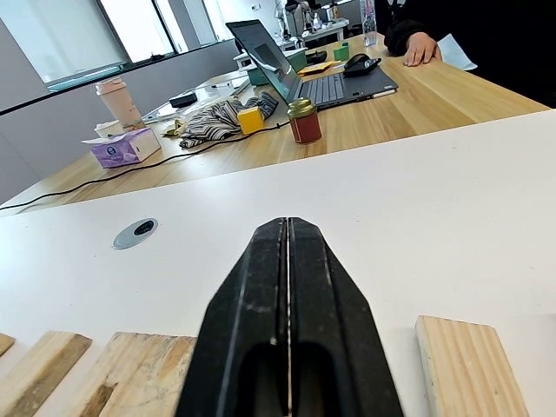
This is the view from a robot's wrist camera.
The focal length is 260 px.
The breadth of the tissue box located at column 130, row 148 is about 7 cm.
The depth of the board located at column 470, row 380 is 12 cm.
